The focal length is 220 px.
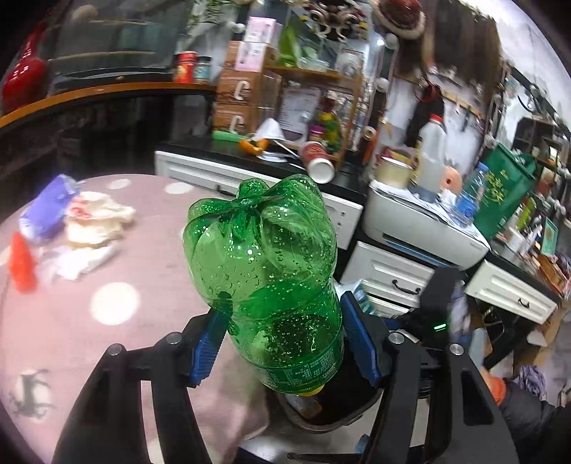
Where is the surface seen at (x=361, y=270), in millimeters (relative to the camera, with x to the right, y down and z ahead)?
(239, 97, 667)

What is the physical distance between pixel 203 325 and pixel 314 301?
0.157 ft

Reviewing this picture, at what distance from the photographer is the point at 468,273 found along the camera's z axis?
1.834 feet

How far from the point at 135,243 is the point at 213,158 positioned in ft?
1.516

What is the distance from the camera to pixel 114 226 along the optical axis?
27.2 centimetres

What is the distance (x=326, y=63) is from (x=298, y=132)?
0.324m

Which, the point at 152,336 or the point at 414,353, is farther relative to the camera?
the point at 152,336

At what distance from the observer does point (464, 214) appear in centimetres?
45.4

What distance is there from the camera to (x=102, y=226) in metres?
0.258

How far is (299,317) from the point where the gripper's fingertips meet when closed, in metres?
0.043

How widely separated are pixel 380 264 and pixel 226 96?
90.3 cm

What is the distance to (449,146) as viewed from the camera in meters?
0.710

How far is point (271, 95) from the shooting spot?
0.803 m

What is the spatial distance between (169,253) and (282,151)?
54.6 cm

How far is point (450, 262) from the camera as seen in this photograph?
0.528 meters

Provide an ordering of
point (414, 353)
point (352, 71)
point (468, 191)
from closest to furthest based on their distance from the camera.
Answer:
point (414, 353)
point (468, 191)
point (352, 71)

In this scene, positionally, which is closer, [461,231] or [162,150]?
[461,231]

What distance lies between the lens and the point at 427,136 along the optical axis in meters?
0.481

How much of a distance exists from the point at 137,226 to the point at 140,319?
202 millimetres

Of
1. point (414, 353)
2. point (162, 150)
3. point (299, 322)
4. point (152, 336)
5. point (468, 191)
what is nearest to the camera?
point (414, 353)

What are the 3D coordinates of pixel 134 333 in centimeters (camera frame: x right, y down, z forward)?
(-16.1, 10.0, 17.6)

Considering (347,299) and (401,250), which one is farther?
(401,250)

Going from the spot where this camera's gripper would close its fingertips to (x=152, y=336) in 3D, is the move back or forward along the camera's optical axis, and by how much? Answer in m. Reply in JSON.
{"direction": "forward", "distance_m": 0.052}

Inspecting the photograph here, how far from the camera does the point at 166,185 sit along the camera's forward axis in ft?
1.555

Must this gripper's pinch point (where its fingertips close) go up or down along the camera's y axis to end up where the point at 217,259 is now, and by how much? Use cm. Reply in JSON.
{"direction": "up", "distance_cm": 2.8}

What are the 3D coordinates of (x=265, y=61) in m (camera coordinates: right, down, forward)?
(-0.073, -0.619, 0.573)

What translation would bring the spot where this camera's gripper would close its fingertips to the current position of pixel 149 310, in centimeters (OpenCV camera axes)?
(-15.7, 4.6, 7.6)
